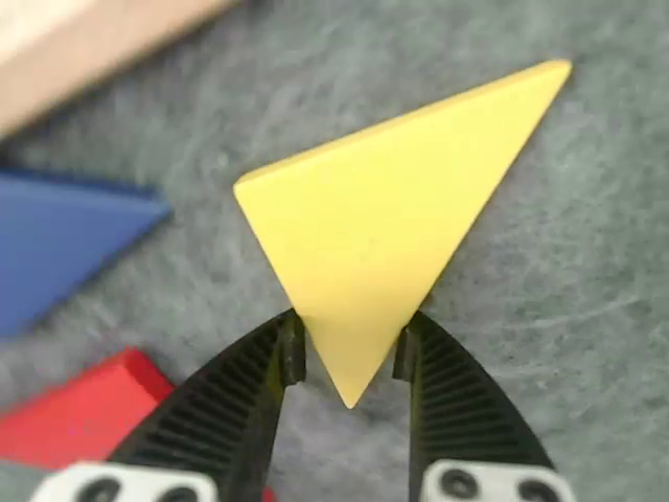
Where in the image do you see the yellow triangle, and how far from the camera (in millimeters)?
(397, 220), 105 millimeters

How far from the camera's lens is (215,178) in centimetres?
11.0

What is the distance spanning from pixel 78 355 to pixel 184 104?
0.081 meters

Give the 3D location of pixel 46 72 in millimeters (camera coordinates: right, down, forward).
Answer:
(-55, -34, 93)

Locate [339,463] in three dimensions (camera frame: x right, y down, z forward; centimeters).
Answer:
(0.3, 7.1, 15.4)

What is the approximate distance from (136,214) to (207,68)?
0.117 ft

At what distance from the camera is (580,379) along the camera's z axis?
0.133 meters

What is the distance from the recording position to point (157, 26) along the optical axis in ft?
0.291

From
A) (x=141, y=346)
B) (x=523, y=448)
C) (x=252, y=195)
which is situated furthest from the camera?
(x=141, y=346)

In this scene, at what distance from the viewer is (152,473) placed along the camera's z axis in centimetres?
7.5

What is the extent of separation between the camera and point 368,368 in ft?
0.412

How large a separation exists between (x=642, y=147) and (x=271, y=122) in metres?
0.080

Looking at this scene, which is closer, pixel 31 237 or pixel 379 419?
pixel 31 237

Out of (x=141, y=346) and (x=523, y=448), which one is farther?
(x=141, y=346)

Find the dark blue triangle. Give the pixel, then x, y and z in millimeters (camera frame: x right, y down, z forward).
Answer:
(63,246), at (-61, 0, 110)

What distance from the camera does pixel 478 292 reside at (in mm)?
122

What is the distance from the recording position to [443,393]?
0.313ft

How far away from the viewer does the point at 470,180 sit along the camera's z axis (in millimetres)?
100

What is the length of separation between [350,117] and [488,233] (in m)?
0.043
